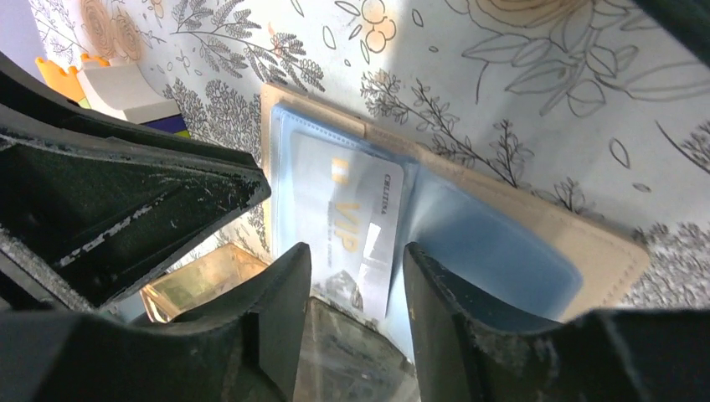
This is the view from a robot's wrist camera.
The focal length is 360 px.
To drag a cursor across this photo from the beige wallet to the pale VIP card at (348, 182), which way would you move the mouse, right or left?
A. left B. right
A.

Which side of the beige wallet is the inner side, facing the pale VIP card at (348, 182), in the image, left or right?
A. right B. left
B.

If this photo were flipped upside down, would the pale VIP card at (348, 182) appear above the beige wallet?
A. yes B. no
B.

